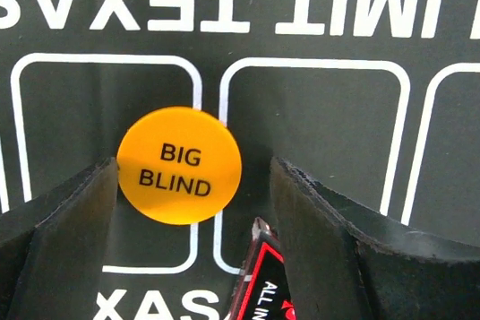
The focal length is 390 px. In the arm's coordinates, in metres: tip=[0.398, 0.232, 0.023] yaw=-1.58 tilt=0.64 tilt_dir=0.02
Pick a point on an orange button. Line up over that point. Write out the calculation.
Orange button: pixel (180, 165)
Where the gripper would land: (189, 186)
Error right in the image ~ -0.004 m
Error up in the image ~ 0.009 m
Image right, in the arm's axes = (cos(yaw), sin(yaw)) = (cos(-1.58), sin(-1.58)) = (-0.009, -1.000)
Image up, in the arm's axes = (-sin(yaw), cos(yaw)) = (1.000, -0.009)
Move = error right * image right + error up * image up = -0.004 * (-0.009, -1.000) + 0.009 * (1.000, -0.009) = (0.009, 0.004) m
New position = tip + move = (0.398, 0.232) + (0.009, 0.004) = (0.407, 0.236) m
Length of the move = sqrt(0.009**2 + 0.004**2) = 0.010 m
Already lined up (within 0.02 m)? 0.010 < 0.02, so yes
